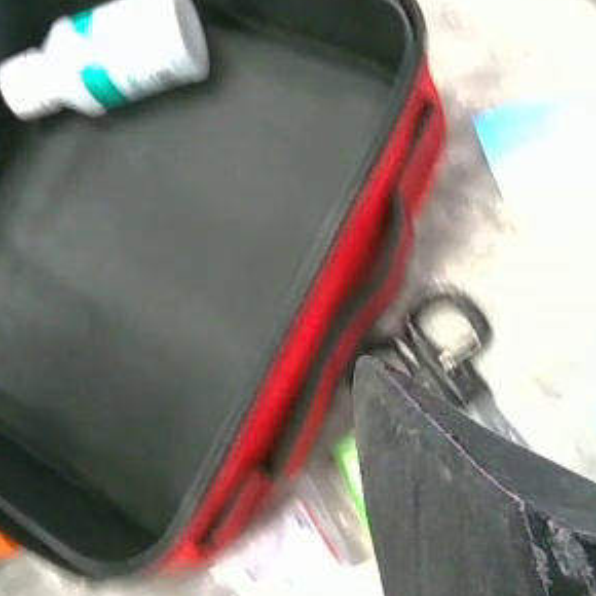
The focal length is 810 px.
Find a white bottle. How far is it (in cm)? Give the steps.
Pixel: (122, 52)
Endpoints: (3, 98), (201, 22)
Apparent size = √((201 - 3)² + (98 - 22)²) = 212 px
True size ≈ 10.7 cm
Depth = focal length · true size / apparent size = 810 · 10.7 / 212 = 40.9 cm
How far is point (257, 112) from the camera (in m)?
0.40
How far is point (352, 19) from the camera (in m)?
0.34
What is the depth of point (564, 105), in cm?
34.7
